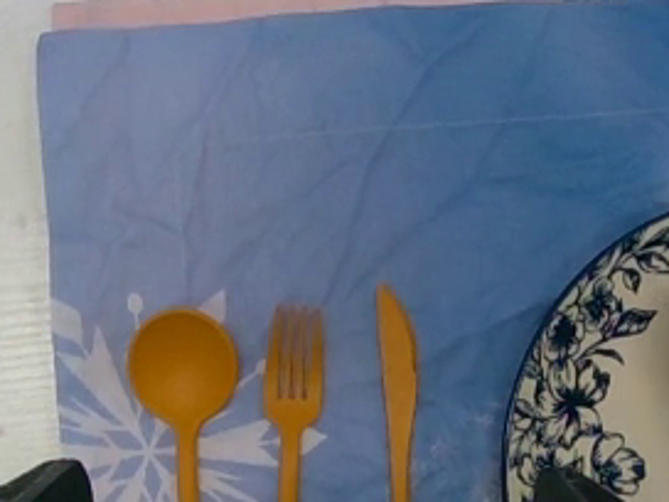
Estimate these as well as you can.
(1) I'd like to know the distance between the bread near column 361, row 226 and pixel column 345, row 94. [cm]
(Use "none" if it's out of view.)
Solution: none
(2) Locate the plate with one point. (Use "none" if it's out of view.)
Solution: column 566, row 387
